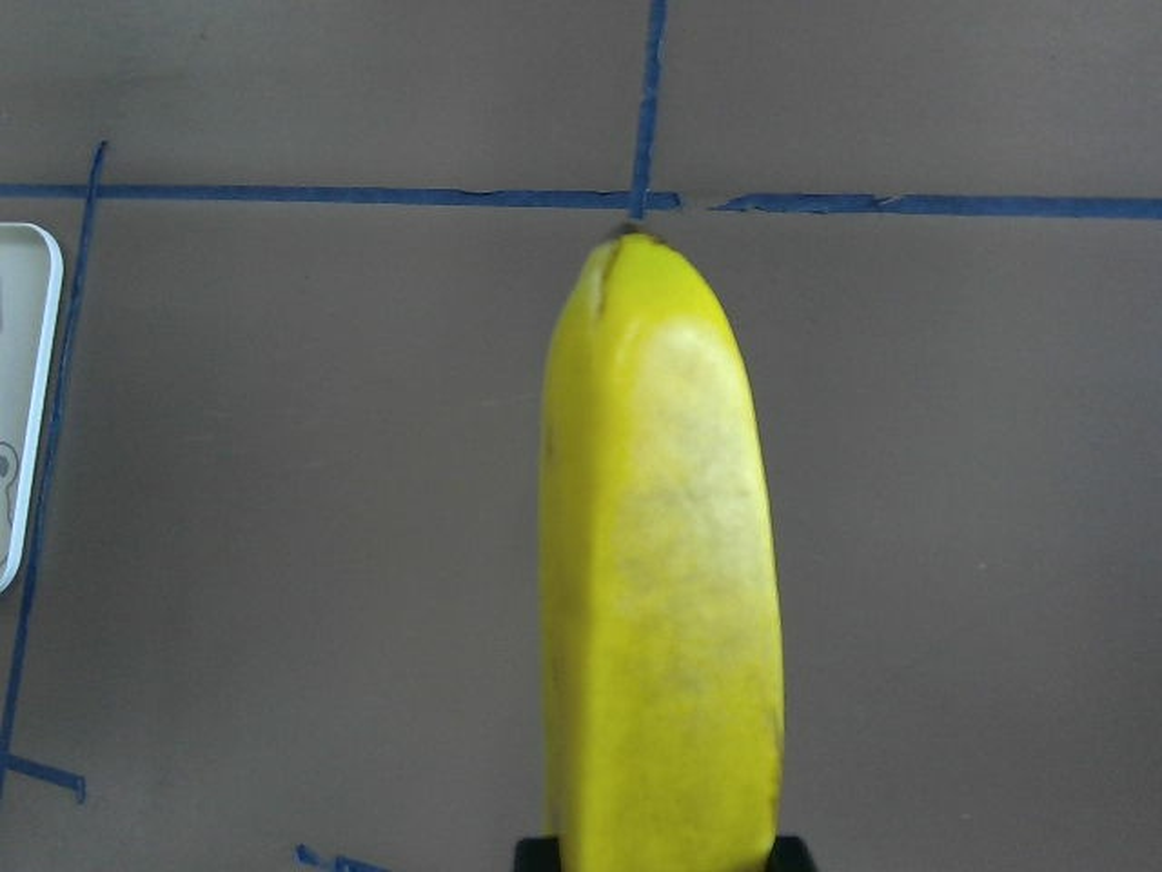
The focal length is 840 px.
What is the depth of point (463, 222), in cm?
50.1
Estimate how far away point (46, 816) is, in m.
0.557
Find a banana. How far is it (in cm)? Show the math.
Position in the image: (659, 600)
Edges: (540, 554), (773, 546)
Size in the image = sqrt((773 - 540)**2 + (554 - 546)**2) = 233 px
Actual size ~ 3.5 cm
Depth = focal length * actual size / size in the image = 840 * 3.5 / 233 = 12.6 cm
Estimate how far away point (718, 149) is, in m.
0.457
